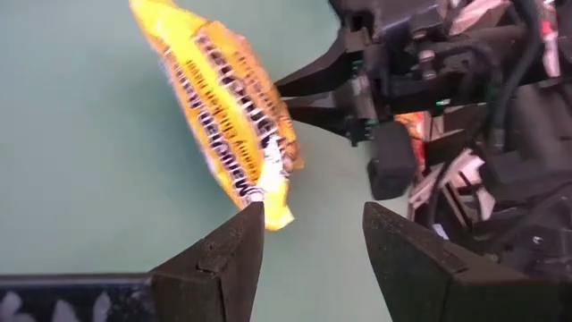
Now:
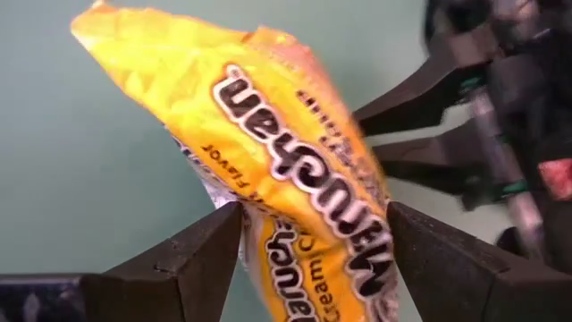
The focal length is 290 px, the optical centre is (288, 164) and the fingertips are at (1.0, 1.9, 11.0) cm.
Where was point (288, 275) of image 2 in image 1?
[229, 158]
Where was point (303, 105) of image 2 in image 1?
[237, 58]
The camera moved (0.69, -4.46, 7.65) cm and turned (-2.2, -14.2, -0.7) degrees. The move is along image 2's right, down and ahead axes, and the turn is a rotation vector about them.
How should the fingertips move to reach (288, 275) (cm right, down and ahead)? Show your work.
Match in image 1: (229, 158)
Lens distortion: small
Without the rotation = (229, 158) rotated by (2.2, 14.2, 0.7) degrees = (302, 147)
Shift in y = 147 - 275 = -128 px
Pixels from centre = 147 - 164 = -17 px
Depth = (focal length * move down - pixels from centre * move ahead) / shift = (290 * (-4.46) - (-17) * 7.65) / (-128) = (-1293.4 - (-130.05)) / (-128) = -1163.35 / (-128) = 9.1 cm
Right of the camera = (x - centre x) * depth / focal length = (288 - 288) * 9.1 / 290 = 0.0 cm
Down from the camera = (y - centre y) * depth / focal length = (275 - 164) * 9.1 / 290 = 3.5 cm
From the fingertips = (right, down, depth) - fingertips = (0.0, 3.5, 9.1) - (1.0, 1.9, 11.0) = (-1.0, 1.6, -1.9) cm
Between the fingers? yes
